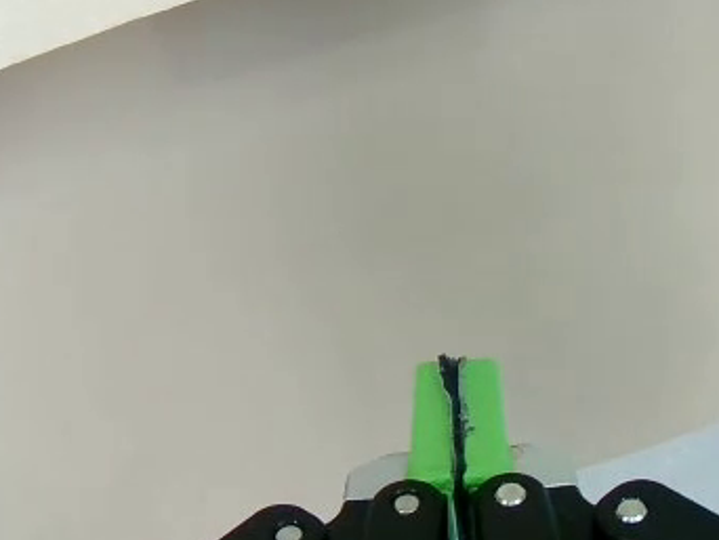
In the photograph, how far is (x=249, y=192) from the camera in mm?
379

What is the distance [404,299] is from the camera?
0.408 meters

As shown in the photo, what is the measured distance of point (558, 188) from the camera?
0.382 meters

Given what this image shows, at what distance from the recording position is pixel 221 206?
382 mm

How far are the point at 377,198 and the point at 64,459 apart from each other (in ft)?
0.870

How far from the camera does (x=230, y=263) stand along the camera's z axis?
1.299ft

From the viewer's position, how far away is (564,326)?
0.420 meters

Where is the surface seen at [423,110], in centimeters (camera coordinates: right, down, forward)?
(3.1, -7.7, 36.2)

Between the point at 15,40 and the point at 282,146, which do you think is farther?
the point at 282,146

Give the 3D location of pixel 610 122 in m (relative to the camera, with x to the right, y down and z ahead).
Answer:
(0.127, -0.074, 0.367)

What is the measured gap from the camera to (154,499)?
472 mm

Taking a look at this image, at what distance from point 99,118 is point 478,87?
0.188 m

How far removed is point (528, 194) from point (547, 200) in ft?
0.036

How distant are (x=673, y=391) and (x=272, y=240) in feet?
0.865

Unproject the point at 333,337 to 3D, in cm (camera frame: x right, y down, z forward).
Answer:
(-1.5, 3.7, 41.7)

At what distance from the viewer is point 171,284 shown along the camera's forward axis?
0.401 m

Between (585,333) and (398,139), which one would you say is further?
(585,333)

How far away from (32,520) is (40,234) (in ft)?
0.736

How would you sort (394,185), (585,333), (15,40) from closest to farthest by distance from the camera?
(15,40) → (394,185) → (585,333)

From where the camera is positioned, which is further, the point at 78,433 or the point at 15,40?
the point at 78,433

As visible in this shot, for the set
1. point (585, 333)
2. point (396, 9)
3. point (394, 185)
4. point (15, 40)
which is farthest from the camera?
point (585, 333)

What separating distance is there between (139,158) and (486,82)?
17.6 cm

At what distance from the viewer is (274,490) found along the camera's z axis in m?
0.468
